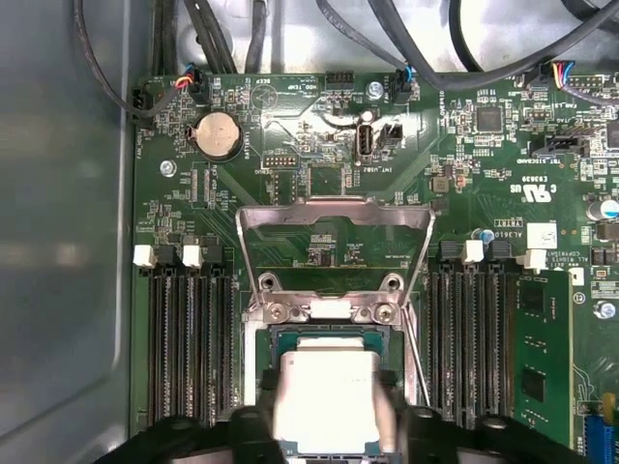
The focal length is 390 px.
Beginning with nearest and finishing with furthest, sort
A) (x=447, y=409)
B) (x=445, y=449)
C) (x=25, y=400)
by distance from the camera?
(x=445, y=449), (x=25, y=400), (x=447, y=409)

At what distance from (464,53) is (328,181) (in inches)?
3.45

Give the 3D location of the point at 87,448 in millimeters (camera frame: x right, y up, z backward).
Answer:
(-85, -82, -147)

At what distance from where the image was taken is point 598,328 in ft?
0.547

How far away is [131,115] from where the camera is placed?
173 mm

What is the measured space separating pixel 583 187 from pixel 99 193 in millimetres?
208

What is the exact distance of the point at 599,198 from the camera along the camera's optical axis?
6.67 inches

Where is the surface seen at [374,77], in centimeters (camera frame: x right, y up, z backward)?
(3.1, 7.2, -17.4)

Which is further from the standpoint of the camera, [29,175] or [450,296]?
[450,296]

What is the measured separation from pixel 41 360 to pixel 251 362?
7.9 centimetres

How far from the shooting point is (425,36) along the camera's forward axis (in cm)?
18.8

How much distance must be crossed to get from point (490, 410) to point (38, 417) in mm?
171

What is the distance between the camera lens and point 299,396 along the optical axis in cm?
15.7

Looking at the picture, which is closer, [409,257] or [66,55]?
[66,55]

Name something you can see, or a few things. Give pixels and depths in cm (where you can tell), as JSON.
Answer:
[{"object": "cpu cover", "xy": [334, 216], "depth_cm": 17.2}, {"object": "grey case wall", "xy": [58, 243], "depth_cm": 13.0}, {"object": "thin wire locking lever", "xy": [416, 361]}]

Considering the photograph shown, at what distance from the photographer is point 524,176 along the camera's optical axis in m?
0.171

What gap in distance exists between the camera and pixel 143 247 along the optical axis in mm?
157

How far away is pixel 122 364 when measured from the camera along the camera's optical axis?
0.169m
